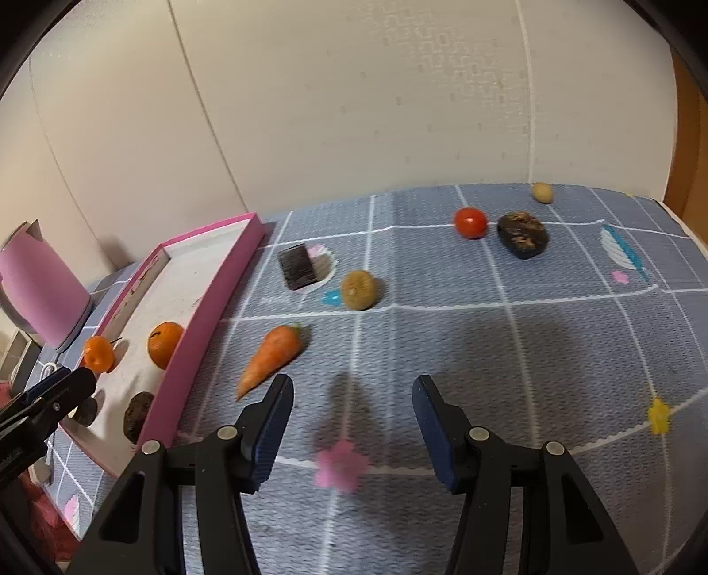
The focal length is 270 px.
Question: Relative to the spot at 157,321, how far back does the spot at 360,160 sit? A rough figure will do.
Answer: I'd say 5 cm.

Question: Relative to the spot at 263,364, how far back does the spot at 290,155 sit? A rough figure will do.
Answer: I'd say 13 cm.

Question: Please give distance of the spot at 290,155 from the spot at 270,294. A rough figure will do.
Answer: Straight line: 19 cm.

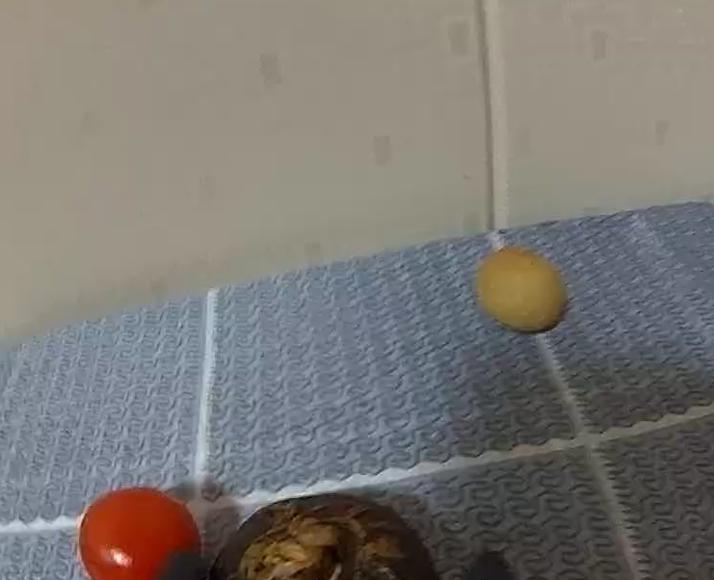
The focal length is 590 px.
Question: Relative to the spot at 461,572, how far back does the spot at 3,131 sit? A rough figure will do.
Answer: I'd say 5 cm.

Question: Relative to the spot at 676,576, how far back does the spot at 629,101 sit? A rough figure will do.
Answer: I'd say 9 cm.

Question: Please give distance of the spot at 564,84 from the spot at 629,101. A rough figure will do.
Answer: Straight line: 3 cm.

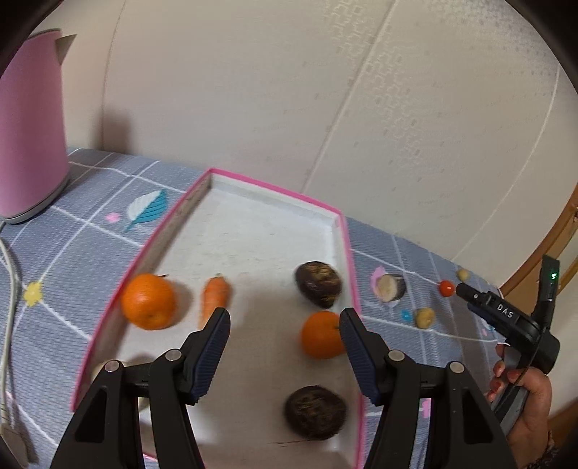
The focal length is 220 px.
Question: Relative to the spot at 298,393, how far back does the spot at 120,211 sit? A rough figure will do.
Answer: I'd say 7 cm.

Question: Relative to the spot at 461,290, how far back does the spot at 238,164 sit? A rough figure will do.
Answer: I'd say 9 cm.

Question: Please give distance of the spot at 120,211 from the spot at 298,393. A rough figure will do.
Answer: Straight line: 25 cm.

